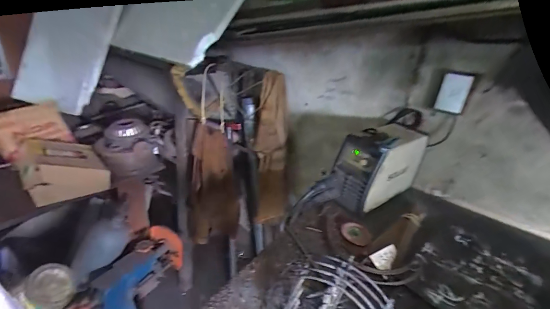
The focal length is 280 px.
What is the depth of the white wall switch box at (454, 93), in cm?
92.6
